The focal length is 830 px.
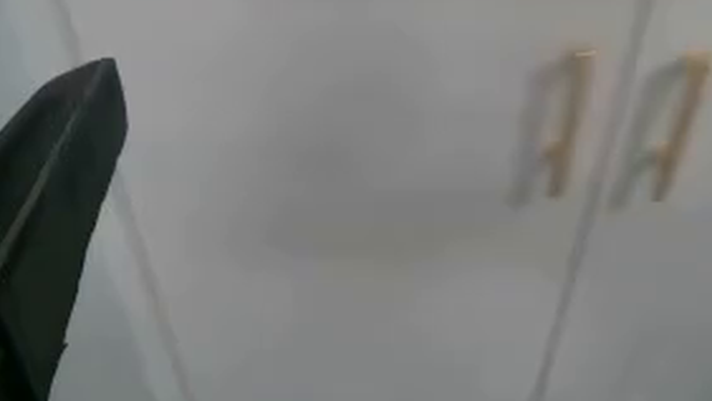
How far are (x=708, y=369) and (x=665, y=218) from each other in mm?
239

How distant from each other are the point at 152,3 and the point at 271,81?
0.09 metres

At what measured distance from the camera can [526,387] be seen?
0.83 m

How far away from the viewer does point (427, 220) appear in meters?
0.64

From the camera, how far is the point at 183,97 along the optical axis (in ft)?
1.84

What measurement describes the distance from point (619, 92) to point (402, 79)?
0.14m

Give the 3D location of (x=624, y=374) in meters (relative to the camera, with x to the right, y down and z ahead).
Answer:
(0.257, 0.165, 0.799)

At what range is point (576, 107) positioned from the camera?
1.773 ft

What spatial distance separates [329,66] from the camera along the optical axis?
1.740 feet

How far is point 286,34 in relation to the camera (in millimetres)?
513

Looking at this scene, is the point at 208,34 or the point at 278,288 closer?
the point at 208,34

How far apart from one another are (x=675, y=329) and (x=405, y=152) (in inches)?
12.85

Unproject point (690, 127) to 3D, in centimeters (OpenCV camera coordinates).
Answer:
(22.5, -4.9, 54.6)

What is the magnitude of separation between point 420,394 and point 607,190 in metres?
0.34

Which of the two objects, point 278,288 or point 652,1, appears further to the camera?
point 278,288

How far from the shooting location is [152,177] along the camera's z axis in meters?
0.62

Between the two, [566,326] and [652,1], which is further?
[566,326]

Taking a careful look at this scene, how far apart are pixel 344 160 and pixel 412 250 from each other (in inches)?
4.56

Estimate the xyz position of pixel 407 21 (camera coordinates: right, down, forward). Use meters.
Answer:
(0.032, -0.110, 0.499)

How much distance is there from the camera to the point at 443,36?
50.6 cm

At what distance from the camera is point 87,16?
1.687ft
